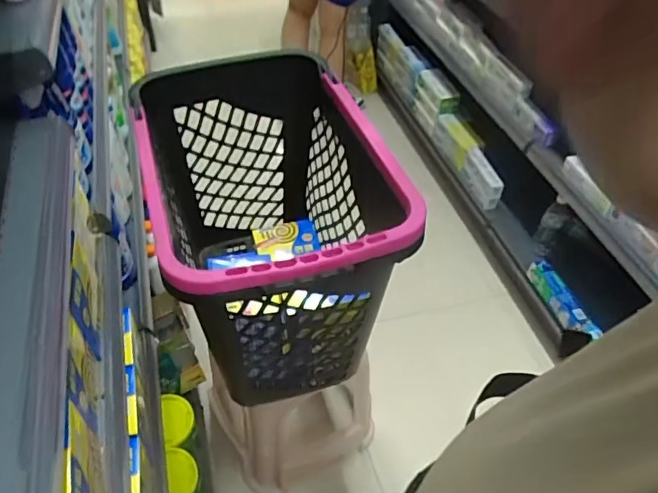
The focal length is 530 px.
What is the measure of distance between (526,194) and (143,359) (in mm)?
1374

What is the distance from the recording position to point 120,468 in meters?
0.704

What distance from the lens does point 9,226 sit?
0.570 m

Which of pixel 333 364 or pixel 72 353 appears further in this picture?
pixel 333 364

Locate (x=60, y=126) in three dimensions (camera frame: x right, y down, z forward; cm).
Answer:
(-36.3, -16.2, 69.9)

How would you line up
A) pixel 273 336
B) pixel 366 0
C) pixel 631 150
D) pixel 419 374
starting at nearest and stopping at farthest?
pixel 631 150 → pixel 273 336 → pixel 419 374 → pixel 366 0

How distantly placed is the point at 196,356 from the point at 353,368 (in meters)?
0.530

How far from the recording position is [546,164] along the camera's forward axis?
5.327 feet

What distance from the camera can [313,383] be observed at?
1019 millimetres

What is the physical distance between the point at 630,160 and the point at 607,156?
0.024m

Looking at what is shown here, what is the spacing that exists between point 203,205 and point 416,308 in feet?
2.953

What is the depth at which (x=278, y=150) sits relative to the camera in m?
1.179

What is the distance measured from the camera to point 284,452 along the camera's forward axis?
1.346m

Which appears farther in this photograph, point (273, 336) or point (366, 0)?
point (366, 0)

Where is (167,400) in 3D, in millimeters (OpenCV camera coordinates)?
(-390, 371, 1225)

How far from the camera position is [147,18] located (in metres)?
2.312

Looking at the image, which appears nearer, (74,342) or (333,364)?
(74,342)

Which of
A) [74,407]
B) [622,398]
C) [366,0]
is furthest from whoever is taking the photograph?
[366,0]

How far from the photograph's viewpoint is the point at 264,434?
4.365ft

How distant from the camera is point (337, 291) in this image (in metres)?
0.789

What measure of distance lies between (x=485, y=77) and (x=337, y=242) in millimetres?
1217

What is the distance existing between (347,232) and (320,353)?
23.3 cm

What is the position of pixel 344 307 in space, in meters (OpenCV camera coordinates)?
(0.023, 0.097, 0.839)
